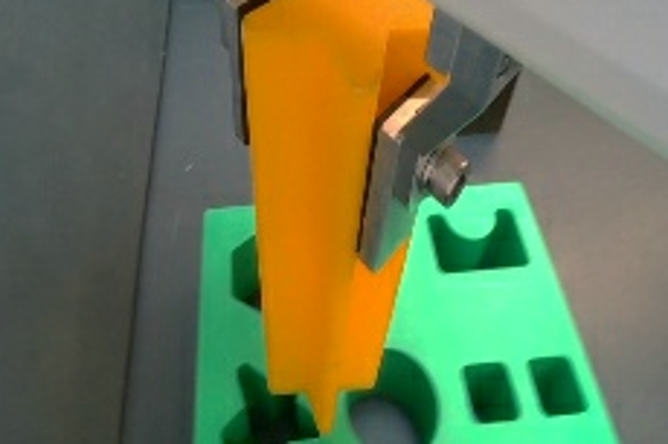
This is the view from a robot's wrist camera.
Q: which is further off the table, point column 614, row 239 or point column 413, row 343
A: point column 413, row 343
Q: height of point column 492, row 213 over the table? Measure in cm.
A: 4.9 cm
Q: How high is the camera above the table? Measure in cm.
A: 29.5 cm
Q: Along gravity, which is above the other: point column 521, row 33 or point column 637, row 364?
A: point column 521, row 33
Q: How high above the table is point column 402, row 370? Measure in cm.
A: 3.5 cm
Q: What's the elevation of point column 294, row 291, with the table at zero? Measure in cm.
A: 14.0 cm
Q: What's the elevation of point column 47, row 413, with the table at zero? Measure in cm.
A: 4.3 cm
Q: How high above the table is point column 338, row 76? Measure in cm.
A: 21.8 cm
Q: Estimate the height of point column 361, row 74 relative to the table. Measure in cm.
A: 21.9 cm
